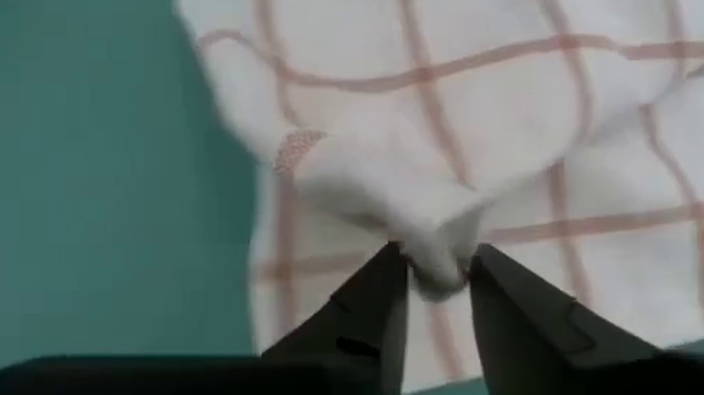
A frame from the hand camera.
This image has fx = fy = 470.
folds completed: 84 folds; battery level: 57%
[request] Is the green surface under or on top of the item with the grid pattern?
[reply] Under
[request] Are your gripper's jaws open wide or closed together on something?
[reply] Closed on some fabric
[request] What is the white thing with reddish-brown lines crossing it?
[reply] A checked cloth
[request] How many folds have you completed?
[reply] I have completed 84 folds.
[request] Compute the depth of the spot at 280,5 in camera coordinates. A rough figure will do.
[reply] 189 millimeters
[request] In this picture, how far from the camera is the spot at 118,12? A rough figure will do.
[reply] 199 millimeters
[request] Which one is closer to the lens, the towel at pixel 430,265 or the spot at 51,266, in this image?
[reply] the towel at pixel 430,265
